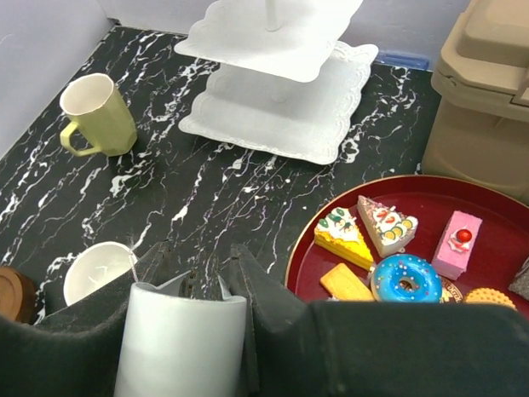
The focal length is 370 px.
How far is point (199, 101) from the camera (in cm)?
59.9
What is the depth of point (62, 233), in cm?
55.1
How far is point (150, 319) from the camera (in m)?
0.074
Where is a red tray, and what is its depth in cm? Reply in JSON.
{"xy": [426, 196], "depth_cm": 45.0}
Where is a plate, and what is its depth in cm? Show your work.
Pixel: (236, 117)
Opposite edges: (212, 74), (356, 107)
Size in pixels = √((356 - 212)² + (107 - 74)²) = 148 px
Physical size ≈ 24.3 cm
Depth = focal length · physical size / size in pixels = 370 · 24.3 / 148 = 60.8 cm
